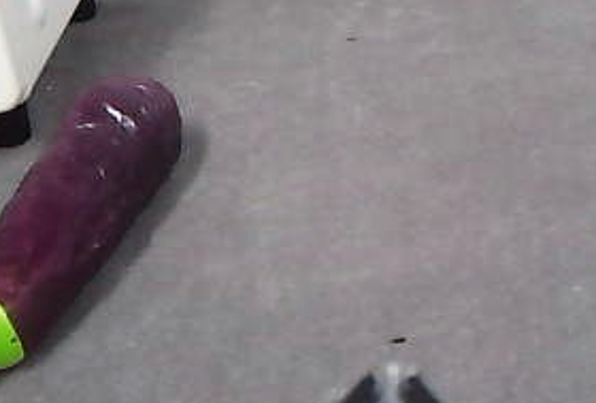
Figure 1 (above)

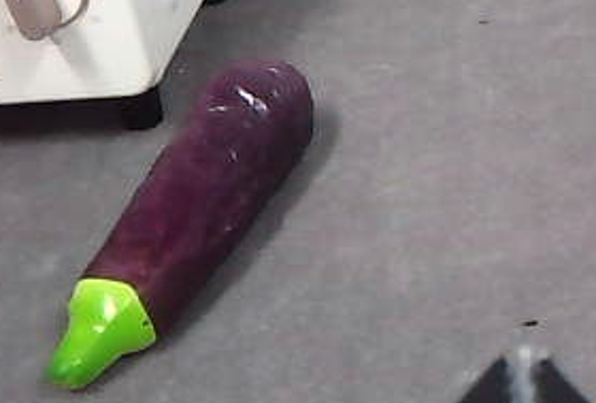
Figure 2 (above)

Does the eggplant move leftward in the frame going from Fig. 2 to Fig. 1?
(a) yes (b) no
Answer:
a
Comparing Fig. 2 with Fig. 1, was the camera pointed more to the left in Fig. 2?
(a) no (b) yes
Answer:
b
